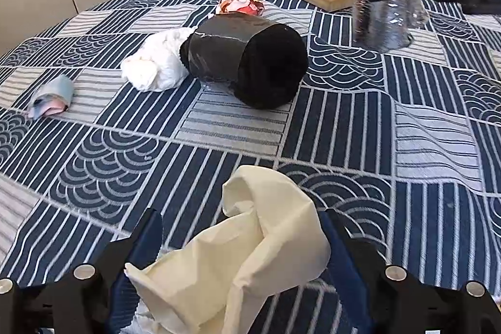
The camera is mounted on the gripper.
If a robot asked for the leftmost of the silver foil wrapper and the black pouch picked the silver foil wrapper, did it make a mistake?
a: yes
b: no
a: yes
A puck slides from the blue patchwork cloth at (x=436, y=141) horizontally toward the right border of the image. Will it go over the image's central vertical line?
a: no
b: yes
a: no
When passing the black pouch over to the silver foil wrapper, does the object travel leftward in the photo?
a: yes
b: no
b: no
